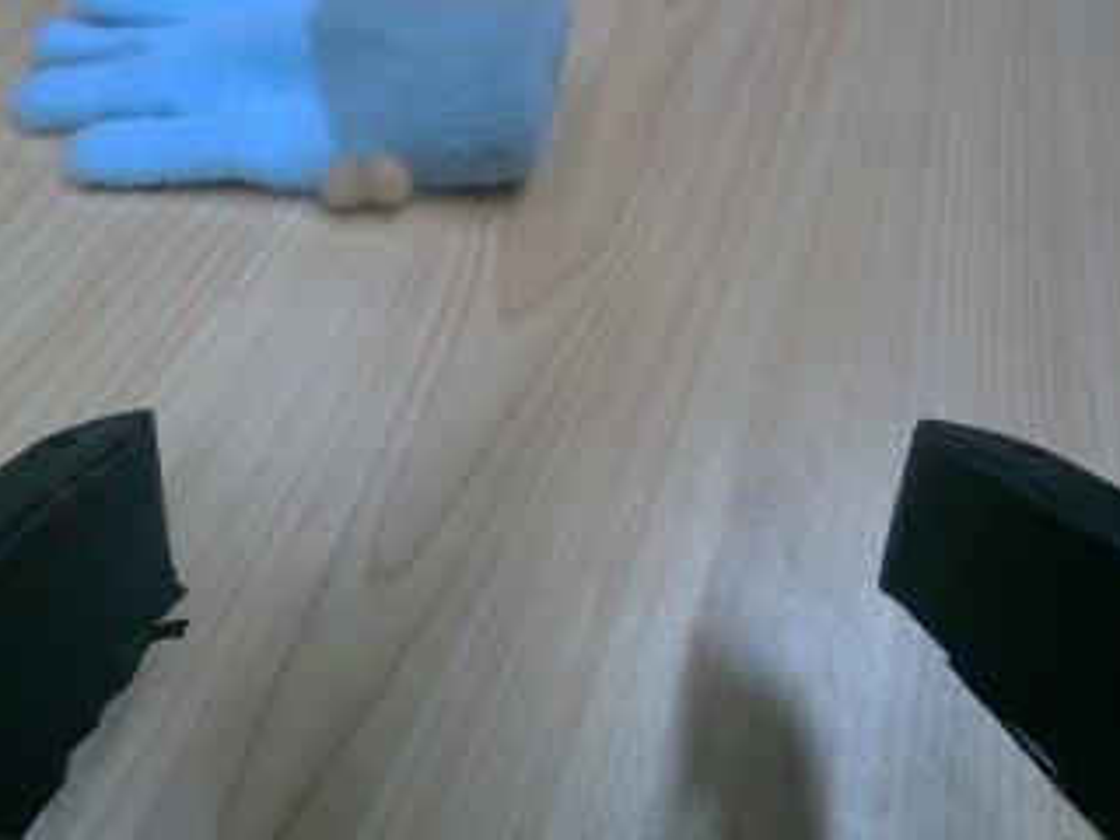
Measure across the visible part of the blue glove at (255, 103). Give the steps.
Physical span ≈ 12.5 cm
Edge pixels: (15, 103), (554, 103)
Span in the image = 554 − 15 = 539 px
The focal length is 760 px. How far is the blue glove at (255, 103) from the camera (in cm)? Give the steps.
Distance from the camera = focal length × physical span / span in the image = 760 × 12.5 / 539 = 17.6 cm
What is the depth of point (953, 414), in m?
0.14
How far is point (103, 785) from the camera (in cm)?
10.1
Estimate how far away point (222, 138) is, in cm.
16.4
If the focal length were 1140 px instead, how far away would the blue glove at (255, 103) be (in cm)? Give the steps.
Distance from the camera = focal length × physical span / span in the image = 1140 × 12.5 / 539 = 26.4 cm
